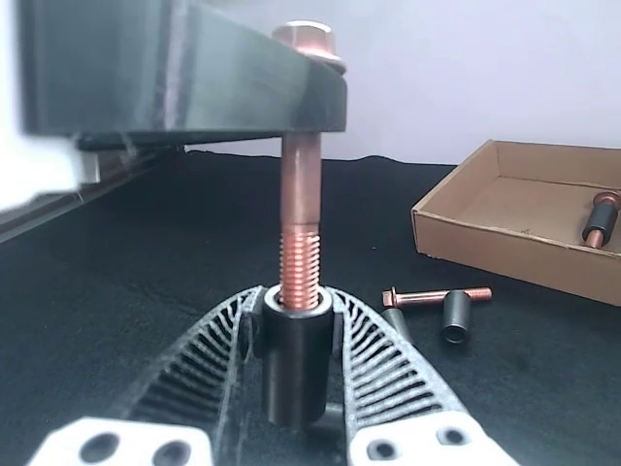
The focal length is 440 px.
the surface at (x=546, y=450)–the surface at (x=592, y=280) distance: 5 in
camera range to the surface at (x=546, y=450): 9 in
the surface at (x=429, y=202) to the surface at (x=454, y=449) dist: 13 in
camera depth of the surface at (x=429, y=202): 15 in
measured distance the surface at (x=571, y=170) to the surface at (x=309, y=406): 16 in
